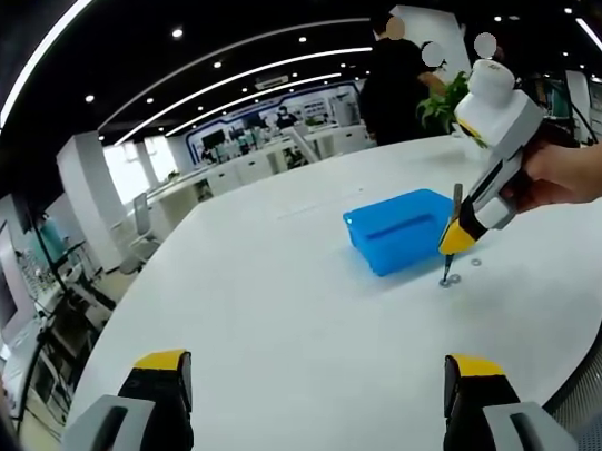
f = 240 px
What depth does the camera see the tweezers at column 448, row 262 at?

Approx. 23.5 cm.

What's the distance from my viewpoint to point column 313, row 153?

Approx. 125.8 cm.

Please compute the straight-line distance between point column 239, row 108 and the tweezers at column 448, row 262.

Approx. 597.3 cm.

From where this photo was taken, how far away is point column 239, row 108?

Approx. 515.1 cm.

